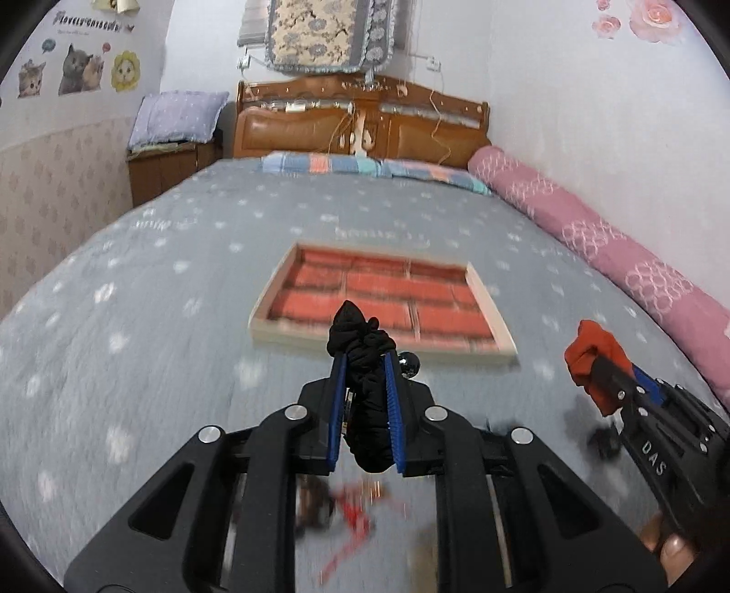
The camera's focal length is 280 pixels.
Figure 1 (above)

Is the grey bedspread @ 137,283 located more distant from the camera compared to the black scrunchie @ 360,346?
Yes.

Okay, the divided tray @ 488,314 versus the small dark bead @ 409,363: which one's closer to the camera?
small dark bead

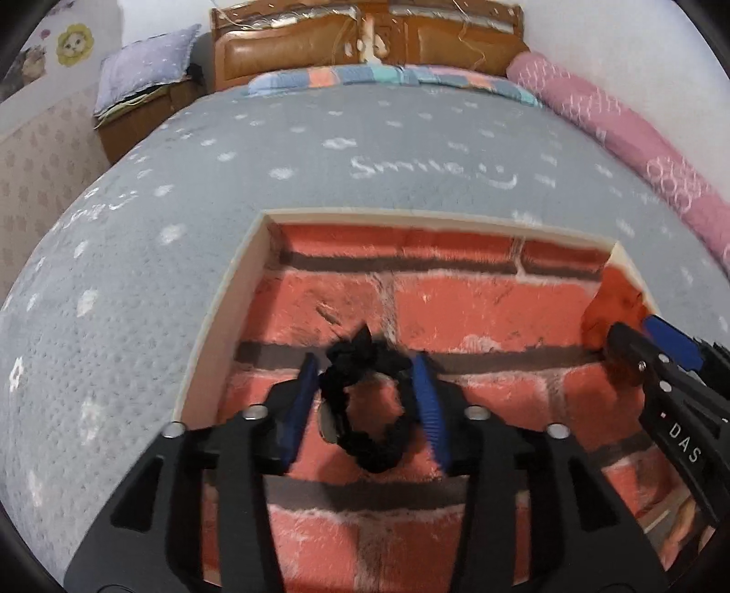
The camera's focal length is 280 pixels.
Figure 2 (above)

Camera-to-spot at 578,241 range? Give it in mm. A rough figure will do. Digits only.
198

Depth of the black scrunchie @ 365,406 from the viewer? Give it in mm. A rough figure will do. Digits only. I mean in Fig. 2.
143

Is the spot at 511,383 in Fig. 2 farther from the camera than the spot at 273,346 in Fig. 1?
No.

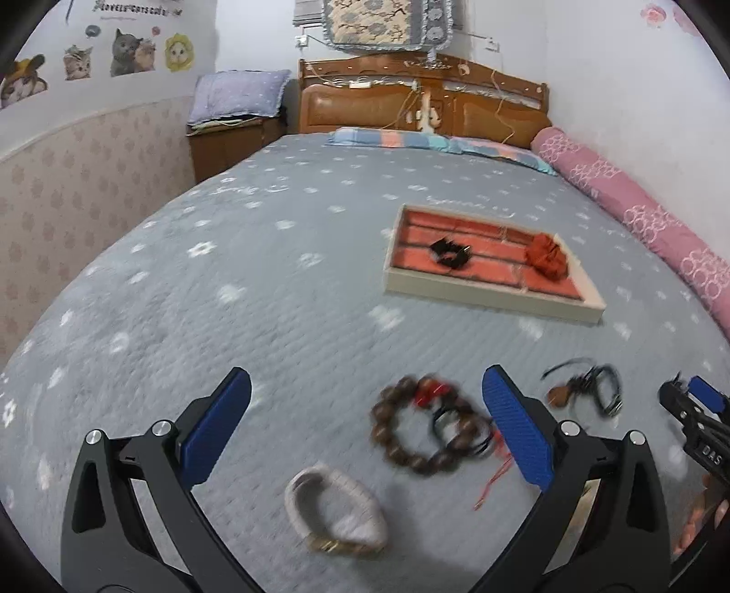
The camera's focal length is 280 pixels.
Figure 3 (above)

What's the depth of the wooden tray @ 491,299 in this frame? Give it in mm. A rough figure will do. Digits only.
331

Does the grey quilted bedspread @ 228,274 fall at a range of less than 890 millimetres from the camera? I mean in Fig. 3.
Yes.

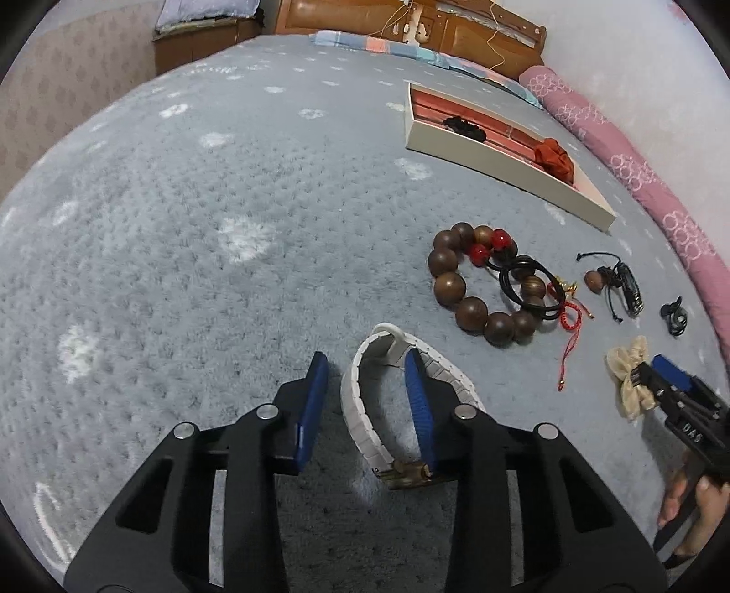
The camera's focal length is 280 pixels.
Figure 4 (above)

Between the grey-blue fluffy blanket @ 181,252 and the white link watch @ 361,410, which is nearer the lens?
white link watch

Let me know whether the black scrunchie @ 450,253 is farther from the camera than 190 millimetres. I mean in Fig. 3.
Yes.

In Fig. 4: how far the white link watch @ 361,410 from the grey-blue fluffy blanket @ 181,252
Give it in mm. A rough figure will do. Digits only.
134

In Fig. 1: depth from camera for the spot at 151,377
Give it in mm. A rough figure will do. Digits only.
242

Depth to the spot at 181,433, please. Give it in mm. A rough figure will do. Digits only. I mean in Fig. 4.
60

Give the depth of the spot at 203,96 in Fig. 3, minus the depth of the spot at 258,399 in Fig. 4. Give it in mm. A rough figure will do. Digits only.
1227

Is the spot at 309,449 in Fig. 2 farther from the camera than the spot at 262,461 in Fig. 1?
Yes.

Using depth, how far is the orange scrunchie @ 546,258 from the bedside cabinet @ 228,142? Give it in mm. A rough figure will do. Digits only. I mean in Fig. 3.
1828

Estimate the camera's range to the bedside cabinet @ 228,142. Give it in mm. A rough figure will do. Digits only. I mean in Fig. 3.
1472

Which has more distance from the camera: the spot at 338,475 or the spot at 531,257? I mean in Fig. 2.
spot at 531,257

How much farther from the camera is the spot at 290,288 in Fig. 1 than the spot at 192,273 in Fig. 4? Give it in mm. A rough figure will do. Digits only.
296

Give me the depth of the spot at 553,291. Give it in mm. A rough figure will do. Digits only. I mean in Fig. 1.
538

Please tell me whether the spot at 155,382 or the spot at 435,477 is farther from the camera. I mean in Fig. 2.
spot at 155,382

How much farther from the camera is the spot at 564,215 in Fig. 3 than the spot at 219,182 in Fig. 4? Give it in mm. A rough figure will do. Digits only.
508

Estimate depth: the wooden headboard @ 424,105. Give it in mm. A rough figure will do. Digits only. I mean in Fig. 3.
1515

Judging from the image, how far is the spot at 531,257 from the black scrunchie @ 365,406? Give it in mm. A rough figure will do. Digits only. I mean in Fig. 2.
187

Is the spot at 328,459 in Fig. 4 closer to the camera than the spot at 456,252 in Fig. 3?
Yes.

